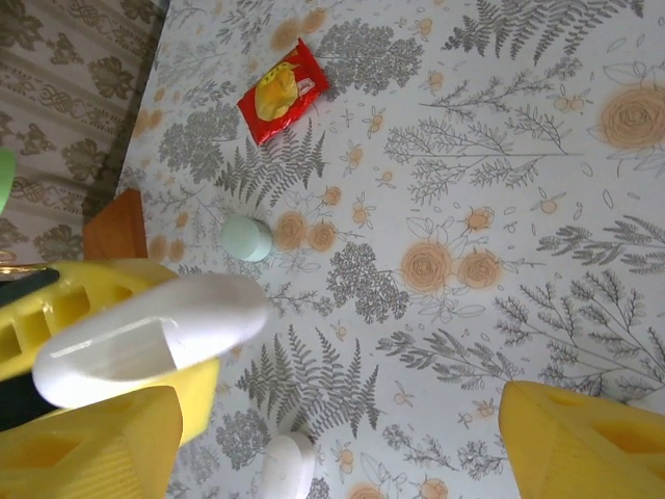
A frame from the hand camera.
With pixel x growing to the right, is the red snack packet @ 282,90's x-coordinate larger or smaller than the gripper's in the camera image?
smaller
If the red snack packet @ 282,90 were slid left in the camera's view with the gripper held still, would the two get closer?
no
If rows were numbered upward starting from the bottom edge, which of the pale green round disc or the red snack packet @ 282,90 would be in a lower-numbered row?
the pale green round disc
Which has less clearance from the photo's bottom edge, the red snack packet @ 282,90 or the pale green round disc?
the pale green round disc
